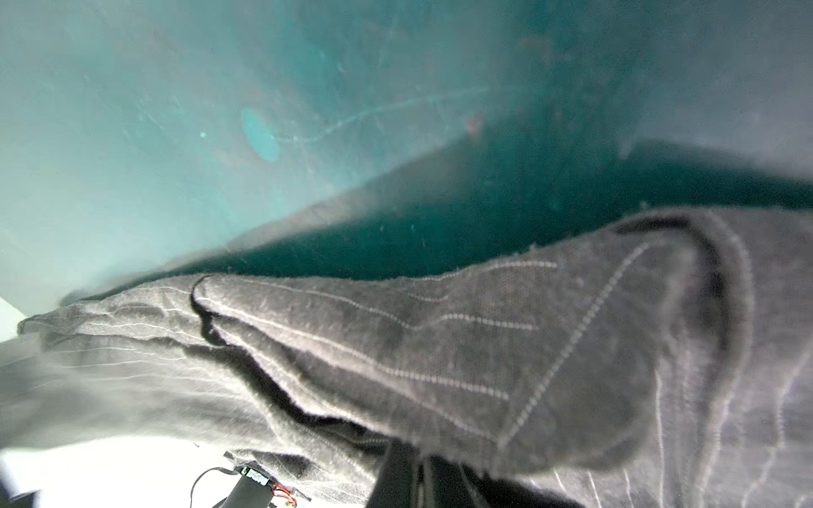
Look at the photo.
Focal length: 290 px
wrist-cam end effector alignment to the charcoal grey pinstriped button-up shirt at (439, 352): 0 inches right; 1 inch up
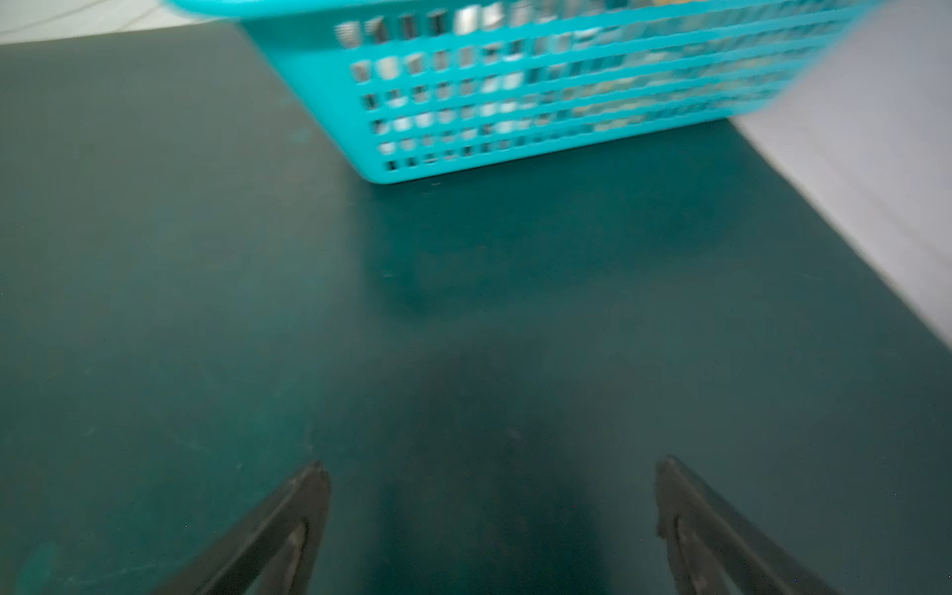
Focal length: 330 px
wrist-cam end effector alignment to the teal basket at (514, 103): 1 inch right; 4 inches up
